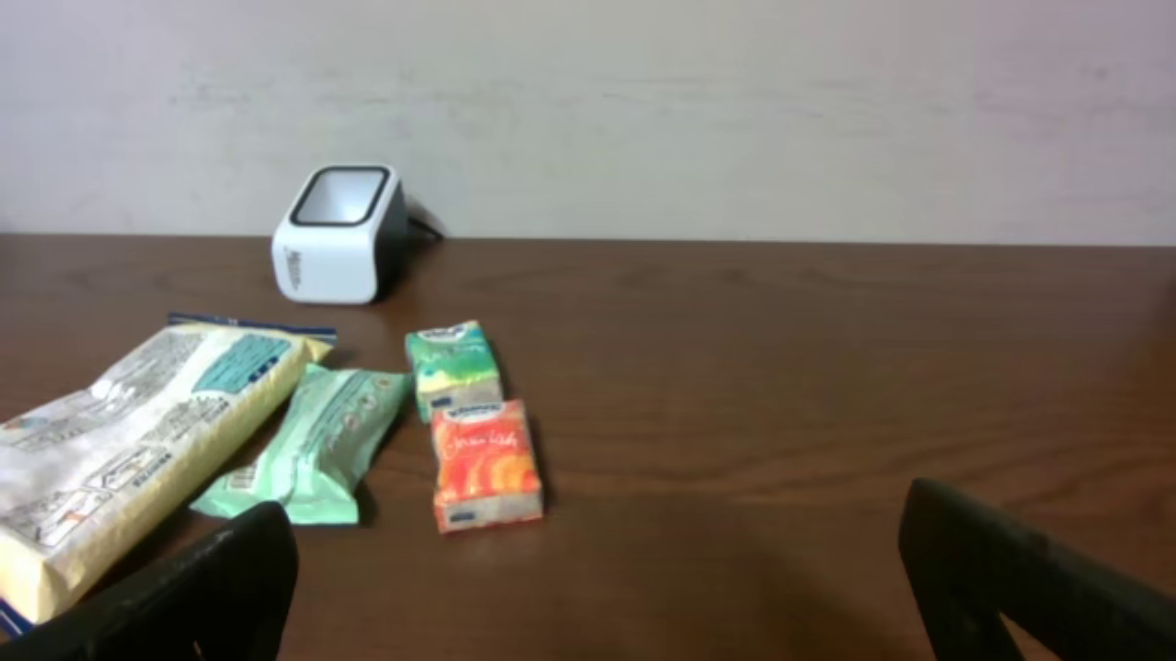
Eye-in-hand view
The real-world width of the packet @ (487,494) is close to 4.6 cm.
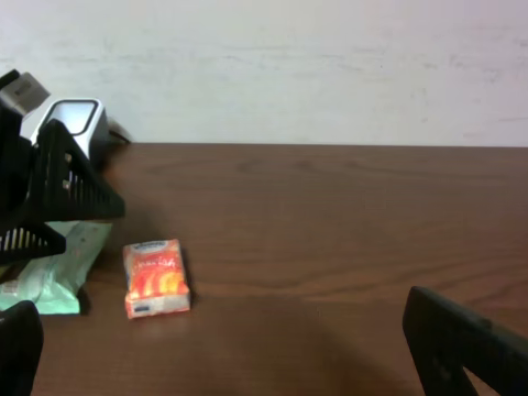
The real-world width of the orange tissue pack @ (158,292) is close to 4.8 cm.
